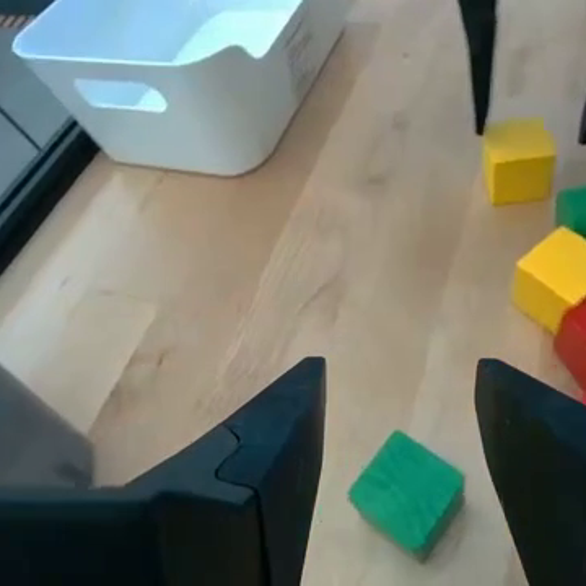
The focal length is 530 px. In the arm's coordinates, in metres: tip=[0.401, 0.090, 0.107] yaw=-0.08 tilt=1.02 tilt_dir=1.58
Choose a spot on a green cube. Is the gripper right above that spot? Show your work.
Green cube: pixel (406, 489)
Where the gripper would land: (420, 505)
Offset right in the picture: about -0.004 m
Offset up in the picture: about 0.006 m
Picture right, in the arm's axes = (cos(yaw), sin(yaw)) = (cos(-0.08), sin(-0.08)) = (0.997, -0.080)
Picture up, in the arm's axes = (-sin(yaw), cos(yaw)) = (0.080, 0.997)
Move = offset right * picture right + offset up * picture up = -0.004 * (0.997, -0.080) + 0.006 * (0.080, 0.997) = (-0.004, 0.006) m
Goal = tip + move = (0.401, 0.090) + (-0.004, 0.006) = (0.397, 0.096) m
Distance to move = sqrt((-0.004)^2 + 0.006^2) = 0.007 m
Lined up (within 0.02 m)? 0.007 < 0.02, so yes
